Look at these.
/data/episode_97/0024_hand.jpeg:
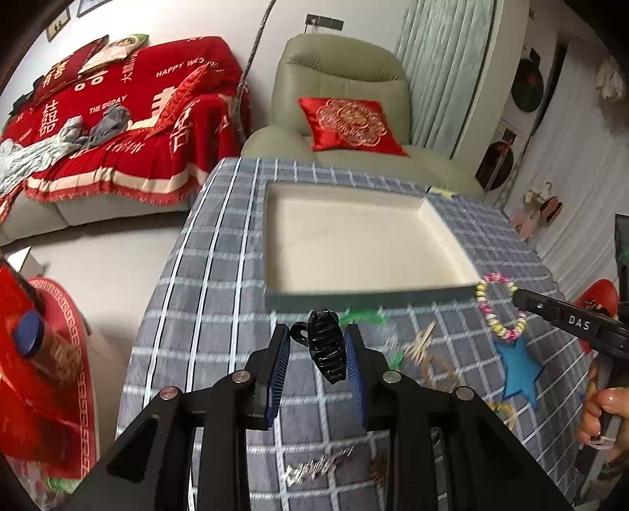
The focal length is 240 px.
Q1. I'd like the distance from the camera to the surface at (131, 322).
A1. 72.0 centimeters

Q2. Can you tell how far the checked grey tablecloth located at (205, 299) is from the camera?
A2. 24.2 centimeters

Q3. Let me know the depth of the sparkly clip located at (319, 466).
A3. 15.0 centimeters

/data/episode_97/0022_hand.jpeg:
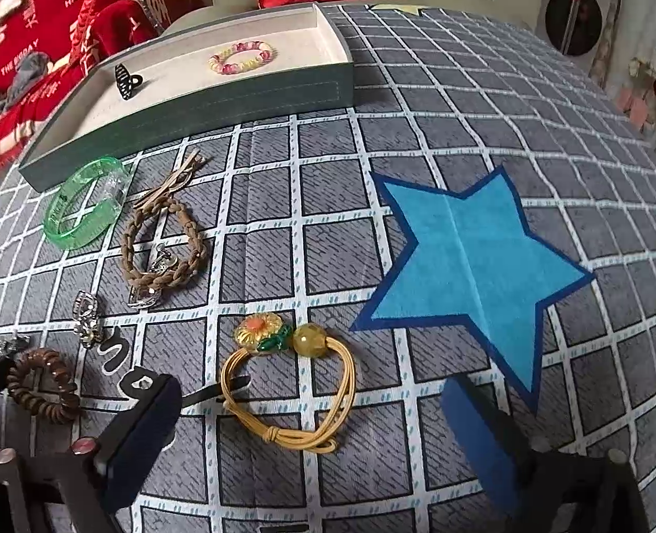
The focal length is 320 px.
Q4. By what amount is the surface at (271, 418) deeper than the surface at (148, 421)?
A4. 3.7 centimeters

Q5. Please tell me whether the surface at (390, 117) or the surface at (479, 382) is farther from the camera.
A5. The surface at (390, 117)

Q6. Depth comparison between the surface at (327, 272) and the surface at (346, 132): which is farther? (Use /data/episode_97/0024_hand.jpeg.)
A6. The surface at (346, 132)

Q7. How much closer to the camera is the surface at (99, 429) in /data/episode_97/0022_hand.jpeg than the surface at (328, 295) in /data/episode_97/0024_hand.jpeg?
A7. 12.4 centimeters

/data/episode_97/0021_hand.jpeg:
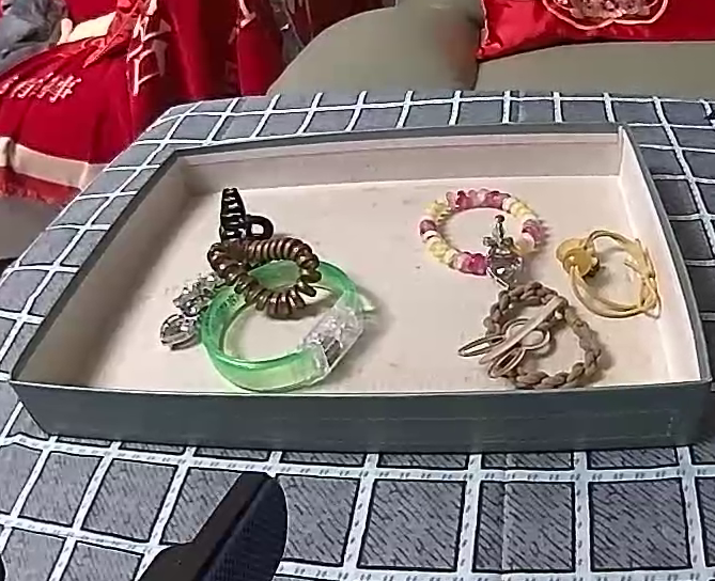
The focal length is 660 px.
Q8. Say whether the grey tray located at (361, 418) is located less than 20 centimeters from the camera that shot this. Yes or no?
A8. No

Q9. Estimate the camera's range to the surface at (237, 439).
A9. 25.9 centimeters

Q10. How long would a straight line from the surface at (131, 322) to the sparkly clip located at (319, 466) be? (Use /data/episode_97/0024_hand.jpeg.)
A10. 92.2 centimeters

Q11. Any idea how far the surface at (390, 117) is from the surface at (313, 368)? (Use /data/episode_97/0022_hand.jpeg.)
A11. 17.0 centimeters

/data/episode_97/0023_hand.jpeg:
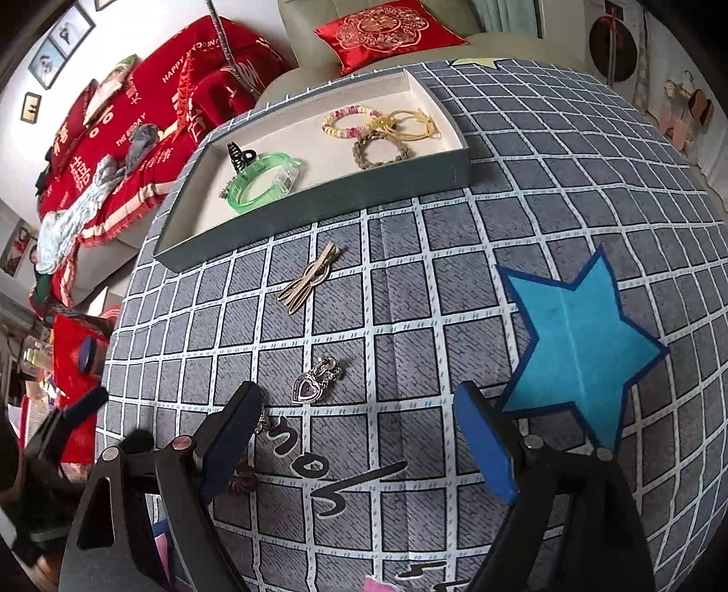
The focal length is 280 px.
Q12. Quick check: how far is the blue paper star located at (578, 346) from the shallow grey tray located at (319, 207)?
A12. 19.5 centimeters

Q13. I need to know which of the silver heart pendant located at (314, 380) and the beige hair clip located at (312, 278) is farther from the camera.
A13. The beige hair clip

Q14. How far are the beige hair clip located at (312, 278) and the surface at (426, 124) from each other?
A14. 18.5 centimeters

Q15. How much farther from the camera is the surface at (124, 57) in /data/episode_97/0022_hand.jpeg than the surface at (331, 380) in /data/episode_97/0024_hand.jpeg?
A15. 16.7 centimeters

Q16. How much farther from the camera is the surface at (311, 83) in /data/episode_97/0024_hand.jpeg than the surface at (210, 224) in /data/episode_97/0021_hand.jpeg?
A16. 55.9 centimeters

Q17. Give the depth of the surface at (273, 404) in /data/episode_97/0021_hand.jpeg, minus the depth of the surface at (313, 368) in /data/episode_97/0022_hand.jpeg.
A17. 11.6 centimeters

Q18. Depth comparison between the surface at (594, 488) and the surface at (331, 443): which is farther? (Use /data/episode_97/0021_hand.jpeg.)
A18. The surface at (331, 443)

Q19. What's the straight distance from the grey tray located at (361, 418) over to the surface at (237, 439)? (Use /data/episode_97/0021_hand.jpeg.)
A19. 5.7 centimeters

